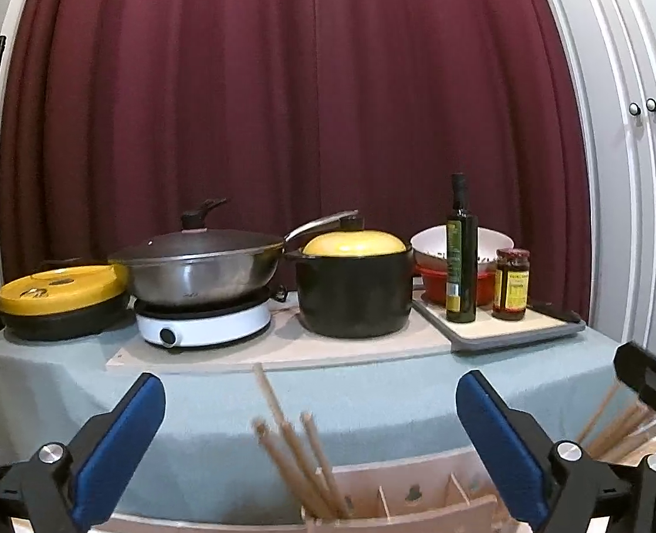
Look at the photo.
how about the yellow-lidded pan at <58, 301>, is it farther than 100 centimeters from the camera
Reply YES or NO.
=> NO
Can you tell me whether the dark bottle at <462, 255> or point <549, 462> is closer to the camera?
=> point <549, 462>
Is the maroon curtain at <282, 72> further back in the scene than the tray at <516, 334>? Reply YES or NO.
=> YES
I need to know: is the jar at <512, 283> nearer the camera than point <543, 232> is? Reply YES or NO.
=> YES
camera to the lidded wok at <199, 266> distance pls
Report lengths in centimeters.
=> 50.5 centimeters
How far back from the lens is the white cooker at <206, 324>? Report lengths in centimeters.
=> 53.6 centimeters
